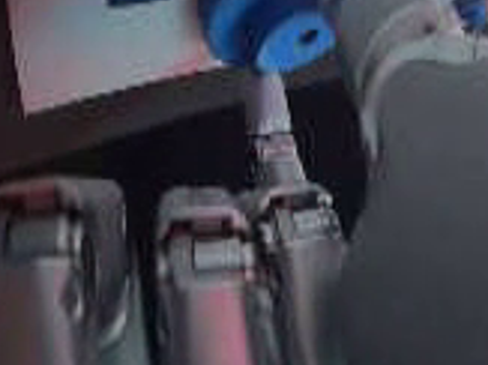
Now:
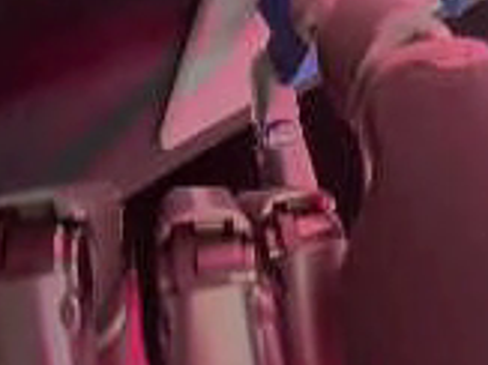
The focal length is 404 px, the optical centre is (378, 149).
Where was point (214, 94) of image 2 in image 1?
[85, 49]
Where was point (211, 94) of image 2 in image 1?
[79, 48]
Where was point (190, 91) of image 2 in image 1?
[37, 32]
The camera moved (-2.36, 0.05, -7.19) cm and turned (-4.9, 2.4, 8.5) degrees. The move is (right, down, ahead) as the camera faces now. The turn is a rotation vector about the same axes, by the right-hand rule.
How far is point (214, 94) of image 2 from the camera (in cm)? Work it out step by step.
Same point in image 1: (85, 49)
Lens distortion: too large to triangulate
Estimated depth: about 16.8 cm
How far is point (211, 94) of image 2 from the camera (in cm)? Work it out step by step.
Same point in image 1: (79, 48)
Lens distortion: too large to triangulate
Estimated depth: about 16.6 cm
